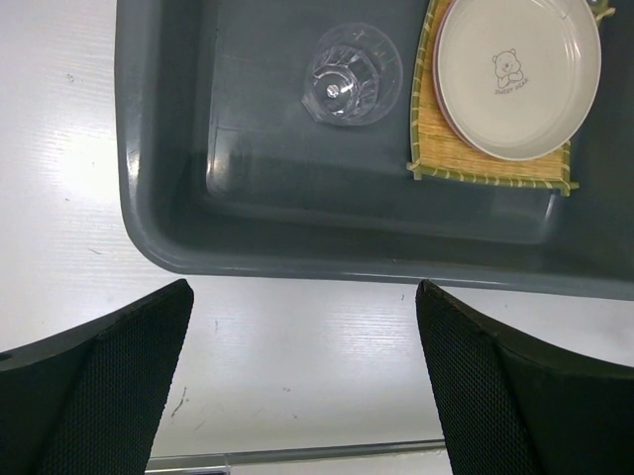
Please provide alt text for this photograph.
A gripper's view of a dark grey tray holding a clear cup and a pale plate on a woven mat, set on a white surface.
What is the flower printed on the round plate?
It is a bear, not a flower.
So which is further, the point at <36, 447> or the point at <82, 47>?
the point at <82, 47>
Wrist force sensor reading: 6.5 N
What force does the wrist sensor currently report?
6.5 N
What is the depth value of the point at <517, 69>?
about 425 mm
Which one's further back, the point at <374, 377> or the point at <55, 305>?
the point at <374, 377>
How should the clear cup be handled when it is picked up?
Grip it gently and securely, as it may be fragile and its transparent edges can be difficult to detect.
